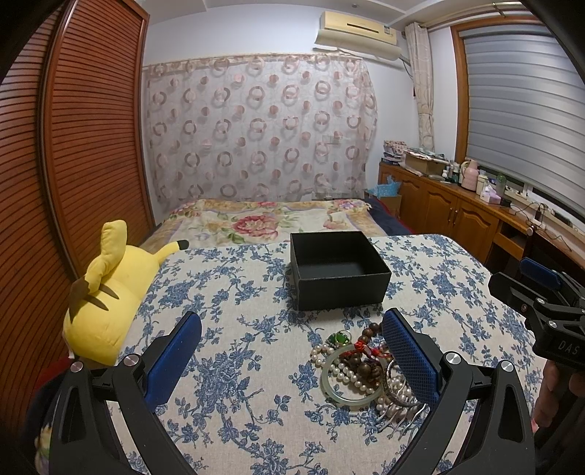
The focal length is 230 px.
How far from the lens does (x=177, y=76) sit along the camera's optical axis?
142.9 cm

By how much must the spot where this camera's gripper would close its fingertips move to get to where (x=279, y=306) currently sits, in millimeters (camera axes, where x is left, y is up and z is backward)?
(18, -47, -179)

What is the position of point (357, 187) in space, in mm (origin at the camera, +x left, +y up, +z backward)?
(-687, 643, -2246)

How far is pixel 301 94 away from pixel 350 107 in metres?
0.49

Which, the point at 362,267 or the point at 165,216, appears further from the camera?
the point at 165,216

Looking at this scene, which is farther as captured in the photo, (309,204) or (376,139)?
(376,139)

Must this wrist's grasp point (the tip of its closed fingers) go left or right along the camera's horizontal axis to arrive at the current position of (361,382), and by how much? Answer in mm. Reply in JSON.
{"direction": "right", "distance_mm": 71}

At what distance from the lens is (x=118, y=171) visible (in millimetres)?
794

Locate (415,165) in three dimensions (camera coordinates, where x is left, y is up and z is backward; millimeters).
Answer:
(-1067, 723, -1648)

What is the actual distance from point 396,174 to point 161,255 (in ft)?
6.75

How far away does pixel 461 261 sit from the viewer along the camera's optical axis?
39.8 cm

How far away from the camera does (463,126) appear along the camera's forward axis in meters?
1.33

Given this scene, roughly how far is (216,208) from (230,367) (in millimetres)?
1295

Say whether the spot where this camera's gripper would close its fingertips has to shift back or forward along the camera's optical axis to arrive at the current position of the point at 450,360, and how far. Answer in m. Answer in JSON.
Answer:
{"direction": "back", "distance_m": 0.071}

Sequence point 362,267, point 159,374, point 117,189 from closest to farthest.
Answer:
point 159,374 → point 362,267 → point 117,189

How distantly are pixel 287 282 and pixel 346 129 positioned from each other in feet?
6.82

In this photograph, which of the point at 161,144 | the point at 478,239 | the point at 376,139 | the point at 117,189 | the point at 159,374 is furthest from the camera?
the point at 376,139

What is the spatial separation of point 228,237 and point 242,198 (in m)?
1.17

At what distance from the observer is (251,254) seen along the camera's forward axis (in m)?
0.43

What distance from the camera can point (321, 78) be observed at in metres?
1.68

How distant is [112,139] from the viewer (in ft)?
2.30

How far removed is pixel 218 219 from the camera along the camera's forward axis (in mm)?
1300

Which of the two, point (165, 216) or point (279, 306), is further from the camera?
point (165, 216)

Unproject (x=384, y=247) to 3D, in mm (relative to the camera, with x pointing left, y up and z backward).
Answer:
(-196, 2, -450)

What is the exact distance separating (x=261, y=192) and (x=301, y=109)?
2.992ft

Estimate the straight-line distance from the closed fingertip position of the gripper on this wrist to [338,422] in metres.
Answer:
0.14

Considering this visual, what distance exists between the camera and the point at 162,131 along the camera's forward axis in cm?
166.4
